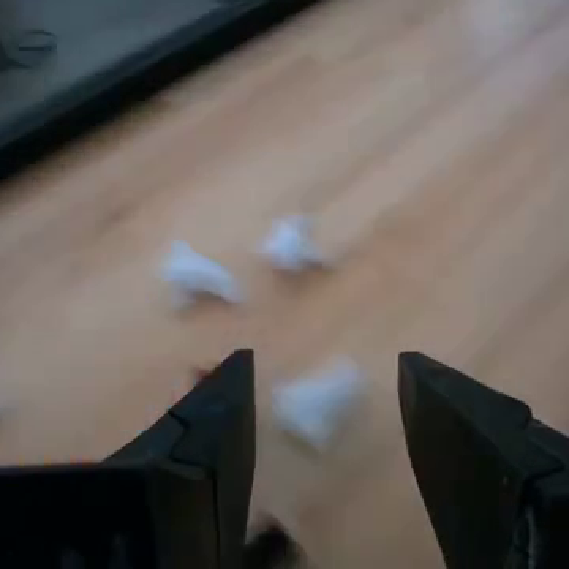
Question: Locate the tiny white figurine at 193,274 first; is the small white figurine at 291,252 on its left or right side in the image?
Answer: right

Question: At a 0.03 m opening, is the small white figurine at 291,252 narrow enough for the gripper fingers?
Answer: yes

